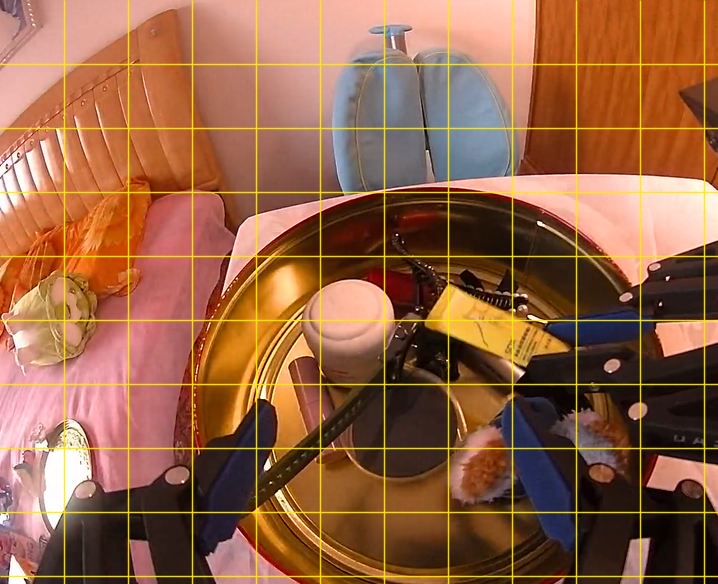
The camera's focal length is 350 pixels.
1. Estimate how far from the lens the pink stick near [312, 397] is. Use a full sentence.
The z-distance from the camera to the pink stick near [312, 397] is 222 mm.
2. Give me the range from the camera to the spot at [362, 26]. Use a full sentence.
The range from the camera to the spot at [362, 26] is 800 mm.
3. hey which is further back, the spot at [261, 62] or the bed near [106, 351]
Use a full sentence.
In this photo, of the spot at [261, 62] and the bed near [106, 351], the more distant one is the spot at [261, 62].
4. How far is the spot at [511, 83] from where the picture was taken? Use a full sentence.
The camera sees the spot at [511, 83] at a depth of 941 mm.
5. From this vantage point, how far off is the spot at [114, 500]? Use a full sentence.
The spot at [114, 500] is at a depth of 63 mm.
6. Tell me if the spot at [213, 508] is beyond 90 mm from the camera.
no
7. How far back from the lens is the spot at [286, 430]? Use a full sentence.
Judging by eye, the spot at [286, 430] is 227 mm from the camera.
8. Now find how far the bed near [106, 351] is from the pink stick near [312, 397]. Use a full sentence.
As the crow flies, the pink stick near [312, 397] to the bed near [106, 351] is 659 mm.
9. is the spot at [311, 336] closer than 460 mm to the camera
yes
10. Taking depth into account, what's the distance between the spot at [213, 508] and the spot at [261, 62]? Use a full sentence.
In the real scene, the spot at [213, 508] and the spot at [261, 62] are separated by 1102 mm, point to point.
